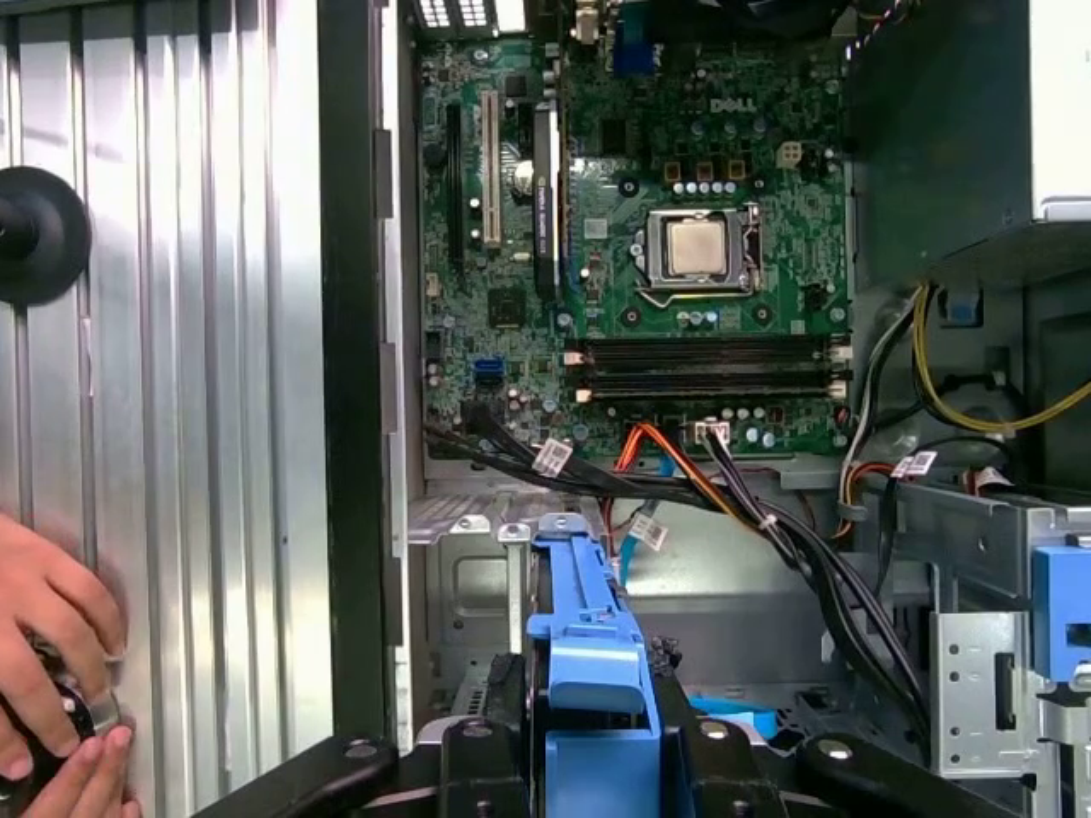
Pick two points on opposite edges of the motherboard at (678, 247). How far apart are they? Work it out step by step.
Actual size ~ 24.2 cm
Edges: (423, 247), (844, 247)
Size in pixels = 844 - 423 = 421 px
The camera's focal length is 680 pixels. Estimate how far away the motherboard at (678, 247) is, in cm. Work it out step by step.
Depth = focal length * actual size / size in pixels = 680 * 24.2 / 421 = 39.1 cm
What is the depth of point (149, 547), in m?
0.409
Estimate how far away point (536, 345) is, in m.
0.387
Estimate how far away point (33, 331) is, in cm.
41.0
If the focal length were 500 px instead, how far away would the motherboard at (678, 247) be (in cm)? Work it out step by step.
Depth = focal length * actual size / size in pixels = 500 * 24.2 / 421 = 28.7 cm
